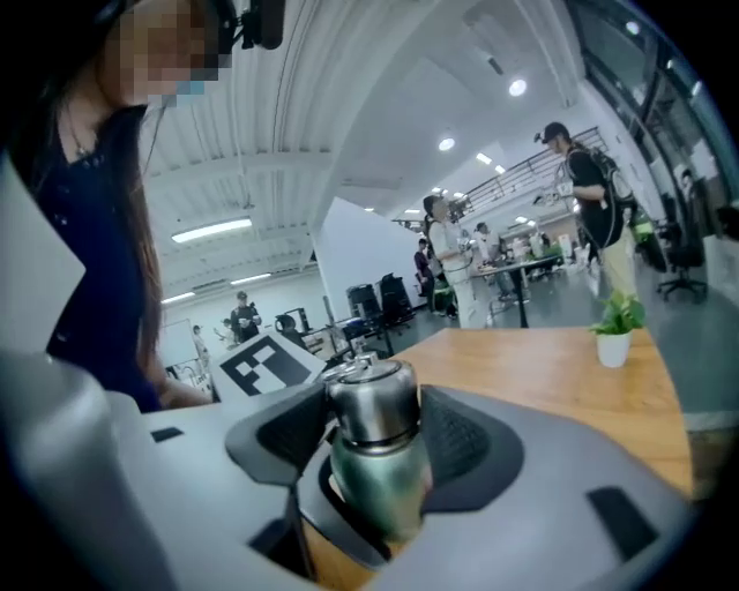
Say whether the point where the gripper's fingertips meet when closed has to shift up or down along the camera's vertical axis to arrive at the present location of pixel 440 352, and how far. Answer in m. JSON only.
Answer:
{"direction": "down", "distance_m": 0.202}

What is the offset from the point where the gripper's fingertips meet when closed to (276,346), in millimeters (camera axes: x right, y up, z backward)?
(-72, 12, -27)

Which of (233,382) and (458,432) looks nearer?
(458,432)

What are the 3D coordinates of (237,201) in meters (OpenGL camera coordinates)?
(-1.862, 1.348, -1.898)

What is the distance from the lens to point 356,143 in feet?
4.776

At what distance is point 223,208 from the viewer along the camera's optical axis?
188.5cm

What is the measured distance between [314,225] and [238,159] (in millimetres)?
1728

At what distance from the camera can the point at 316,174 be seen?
2.011 m

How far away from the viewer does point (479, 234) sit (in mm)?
2950

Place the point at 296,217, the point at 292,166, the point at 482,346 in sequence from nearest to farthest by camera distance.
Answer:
the point at 482,346 < the point at 292,166 < the point at 296,217

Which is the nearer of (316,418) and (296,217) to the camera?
(316,418)

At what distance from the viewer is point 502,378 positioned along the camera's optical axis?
0.418 metres

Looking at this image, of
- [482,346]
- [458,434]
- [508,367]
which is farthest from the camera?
[482,346]

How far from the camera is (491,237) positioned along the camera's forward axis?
2.818 metres

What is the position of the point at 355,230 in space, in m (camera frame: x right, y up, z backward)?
(-0.326, 1.398, -3.456)

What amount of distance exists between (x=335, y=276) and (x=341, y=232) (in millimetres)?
911

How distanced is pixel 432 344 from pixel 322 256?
2739 millimetres

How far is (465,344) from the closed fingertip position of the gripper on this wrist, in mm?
797

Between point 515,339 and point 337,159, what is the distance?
7.246 feet

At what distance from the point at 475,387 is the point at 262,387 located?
1.783 feet

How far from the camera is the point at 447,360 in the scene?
0.662 metres

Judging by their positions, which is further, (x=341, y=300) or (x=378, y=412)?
(x=341, y=300)

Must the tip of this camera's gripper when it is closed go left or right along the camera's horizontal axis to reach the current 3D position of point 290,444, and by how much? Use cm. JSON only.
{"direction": "left", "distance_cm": 2.8}

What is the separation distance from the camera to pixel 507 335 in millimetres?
661

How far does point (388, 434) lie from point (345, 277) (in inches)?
129.11

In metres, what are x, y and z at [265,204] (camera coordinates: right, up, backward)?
(-1.594, 1.403, -2.211)

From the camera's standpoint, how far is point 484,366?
0.517 meters
